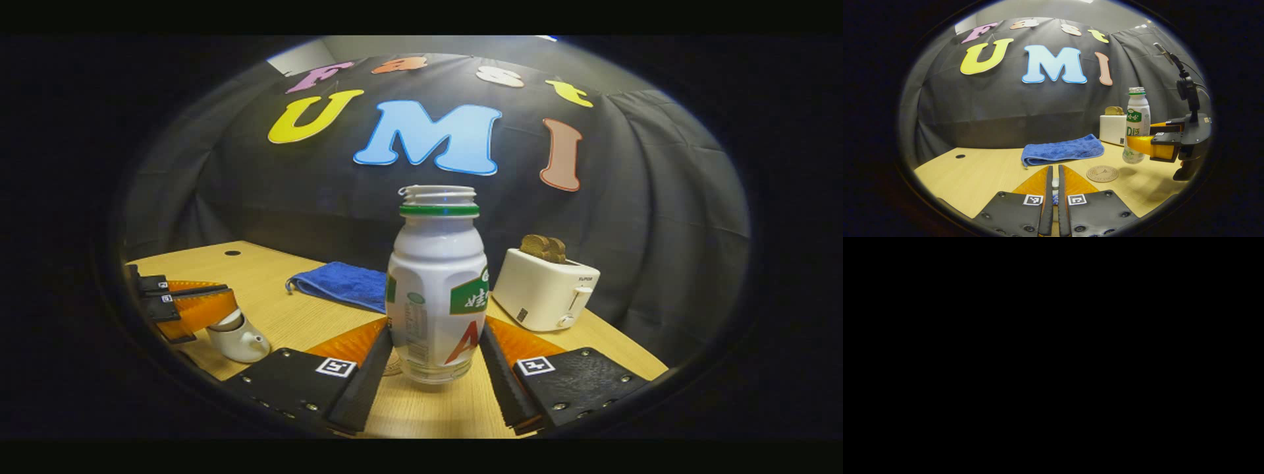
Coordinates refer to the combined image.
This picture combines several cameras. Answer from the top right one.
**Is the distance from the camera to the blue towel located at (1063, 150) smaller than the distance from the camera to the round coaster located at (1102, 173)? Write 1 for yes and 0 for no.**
0

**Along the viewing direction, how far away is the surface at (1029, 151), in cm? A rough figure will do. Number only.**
41

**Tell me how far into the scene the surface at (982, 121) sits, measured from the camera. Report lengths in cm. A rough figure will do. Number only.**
48

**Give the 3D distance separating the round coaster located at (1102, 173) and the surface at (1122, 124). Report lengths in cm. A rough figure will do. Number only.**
30

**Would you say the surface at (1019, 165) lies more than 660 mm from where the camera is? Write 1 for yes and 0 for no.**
0

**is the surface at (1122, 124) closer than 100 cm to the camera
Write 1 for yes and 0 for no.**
1

